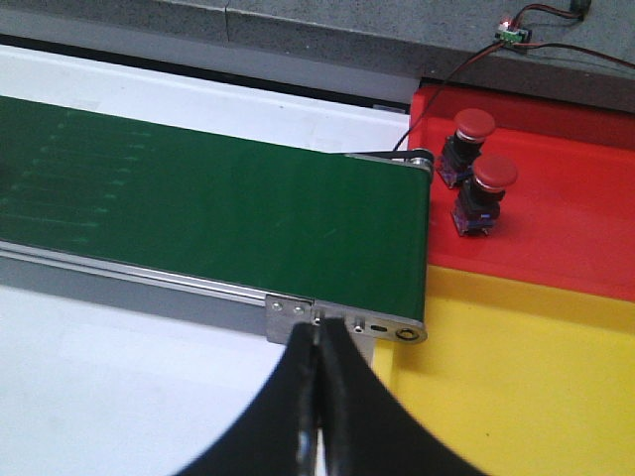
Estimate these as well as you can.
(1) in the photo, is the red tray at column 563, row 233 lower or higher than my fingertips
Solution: The red tray at column 563, row 233 is higher in the photo.
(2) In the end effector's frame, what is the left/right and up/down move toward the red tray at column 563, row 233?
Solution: Go 0.237 m right and 0.103 m down.
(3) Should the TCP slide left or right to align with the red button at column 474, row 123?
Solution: My answer: right.
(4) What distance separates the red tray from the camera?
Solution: Depth: 0.479 m.
